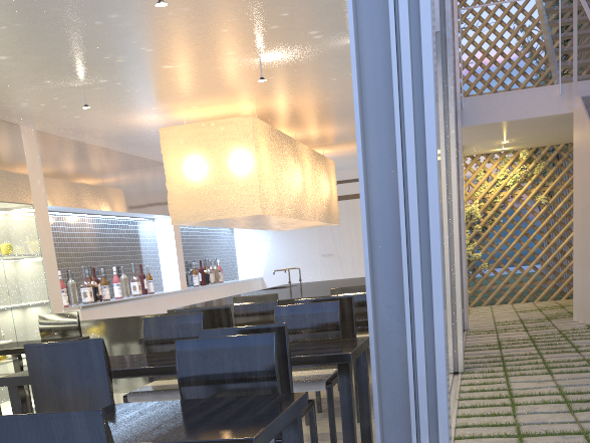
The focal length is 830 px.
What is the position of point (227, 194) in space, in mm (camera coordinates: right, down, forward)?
(-308, -105, 3991)

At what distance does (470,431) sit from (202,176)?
2.03m

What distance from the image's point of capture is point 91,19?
2.59 meters

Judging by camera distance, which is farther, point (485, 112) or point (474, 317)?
point (474, 317)

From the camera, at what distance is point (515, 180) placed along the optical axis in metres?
7.41

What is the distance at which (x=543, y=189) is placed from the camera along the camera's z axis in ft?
24.1

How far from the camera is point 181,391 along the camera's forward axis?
153 cm

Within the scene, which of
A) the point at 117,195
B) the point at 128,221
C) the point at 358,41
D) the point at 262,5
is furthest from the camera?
the point at 128,221

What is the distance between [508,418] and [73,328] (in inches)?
77.9

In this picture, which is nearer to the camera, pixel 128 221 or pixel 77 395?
pixel 77 395

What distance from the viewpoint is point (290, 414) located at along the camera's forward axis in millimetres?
1248

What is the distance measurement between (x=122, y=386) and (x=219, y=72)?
150cm

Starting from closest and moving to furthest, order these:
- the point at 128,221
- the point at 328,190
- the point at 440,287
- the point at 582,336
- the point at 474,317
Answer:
the point at 440,287 < the point at 582,336 < the point at 128,221 < the point at 328,190 < the point at 474,317

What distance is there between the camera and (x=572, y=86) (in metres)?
5.47

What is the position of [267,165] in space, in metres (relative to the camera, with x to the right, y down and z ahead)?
(-0.13, -0.24, 4.16)

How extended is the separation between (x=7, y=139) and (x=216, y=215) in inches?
37.2

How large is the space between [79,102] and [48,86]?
34 cm

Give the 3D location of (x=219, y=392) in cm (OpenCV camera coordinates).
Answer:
(-14, 30, 151)

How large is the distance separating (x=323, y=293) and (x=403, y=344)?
7.13 feet

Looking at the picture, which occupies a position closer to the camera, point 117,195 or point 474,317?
point 117,195

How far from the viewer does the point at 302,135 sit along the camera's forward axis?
5.22 m

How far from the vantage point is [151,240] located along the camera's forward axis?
571 cm

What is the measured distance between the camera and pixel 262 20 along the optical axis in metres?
2.78
